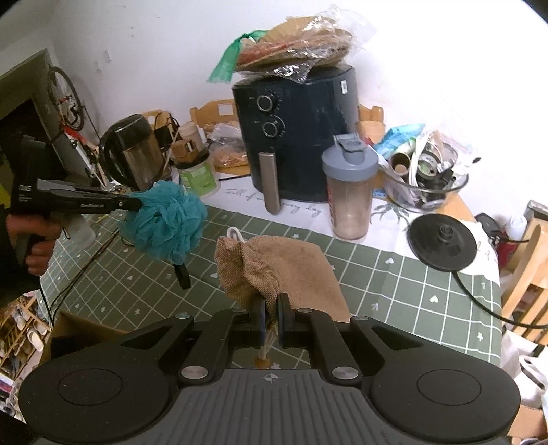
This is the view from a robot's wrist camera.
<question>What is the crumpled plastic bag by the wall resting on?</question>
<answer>The tall dark appliance</answer>
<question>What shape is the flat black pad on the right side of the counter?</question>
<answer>Round</answer>
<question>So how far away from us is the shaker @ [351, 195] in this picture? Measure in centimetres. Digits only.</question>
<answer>37.3</answer>
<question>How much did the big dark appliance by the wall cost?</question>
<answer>I can't tell its price from the photo.</answer>
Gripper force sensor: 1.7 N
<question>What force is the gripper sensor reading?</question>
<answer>1.7 N</answer>
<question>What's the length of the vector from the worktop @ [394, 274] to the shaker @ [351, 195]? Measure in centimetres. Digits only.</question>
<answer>14.9</answer>
